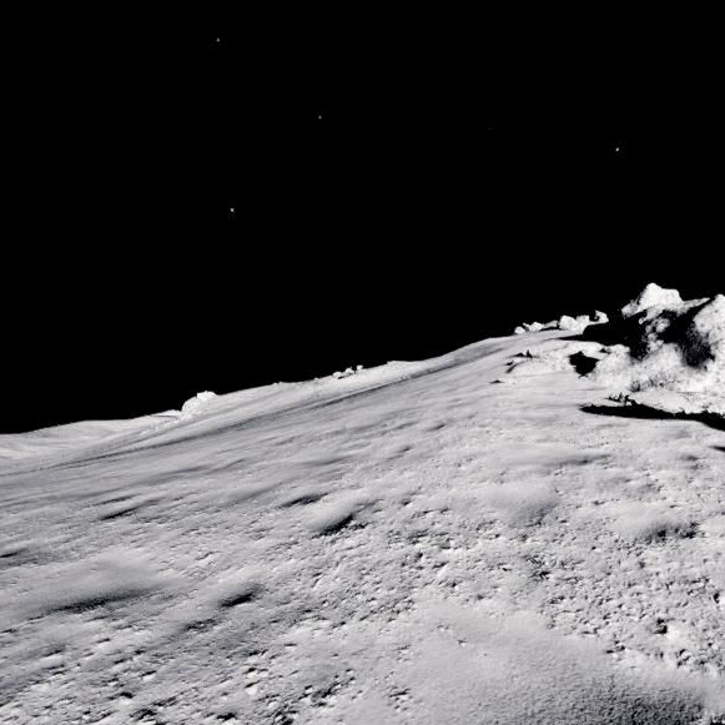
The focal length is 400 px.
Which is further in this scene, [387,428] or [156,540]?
[387,428]

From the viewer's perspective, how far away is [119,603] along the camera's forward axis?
365 centimetres

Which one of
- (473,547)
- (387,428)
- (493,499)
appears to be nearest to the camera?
(473,547)

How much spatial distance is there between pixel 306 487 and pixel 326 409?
1007 centimetres

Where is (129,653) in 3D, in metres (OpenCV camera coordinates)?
(-1.66, 2.09, 2.87)

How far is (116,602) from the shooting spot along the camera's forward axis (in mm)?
3676

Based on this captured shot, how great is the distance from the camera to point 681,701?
1957mm

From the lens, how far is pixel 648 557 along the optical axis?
3229 millimetres

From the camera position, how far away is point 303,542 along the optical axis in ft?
14.2

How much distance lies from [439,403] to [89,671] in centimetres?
918

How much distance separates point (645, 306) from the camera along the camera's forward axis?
15723mm

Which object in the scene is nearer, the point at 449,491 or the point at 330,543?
the point at 330,543

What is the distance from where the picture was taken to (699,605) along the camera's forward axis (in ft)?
8.56

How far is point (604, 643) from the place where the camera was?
242cm

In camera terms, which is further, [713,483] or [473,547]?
[713,483]

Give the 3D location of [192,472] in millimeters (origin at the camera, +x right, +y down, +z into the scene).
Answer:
(-3717, 2454, 8886)

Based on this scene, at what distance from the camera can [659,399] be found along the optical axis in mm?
7212

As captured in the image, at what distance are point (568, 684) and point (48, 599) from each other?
4527 millimetres

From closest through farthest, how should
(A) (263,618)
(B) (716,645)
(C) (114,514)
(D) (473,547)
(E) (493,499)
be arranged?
(B) (716,645) < (A) (263,618) < (D) (473,547) < (E) (493,499) < (C) (114,514)

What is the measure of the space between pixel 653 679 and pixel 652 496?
8.98ft

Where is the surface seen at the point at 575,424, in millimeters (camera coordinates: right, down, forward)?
(4128, 1233, 7528)

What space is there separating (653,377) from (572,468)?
7275 millimetres

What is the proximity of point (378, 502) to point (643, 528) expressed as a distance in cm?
281
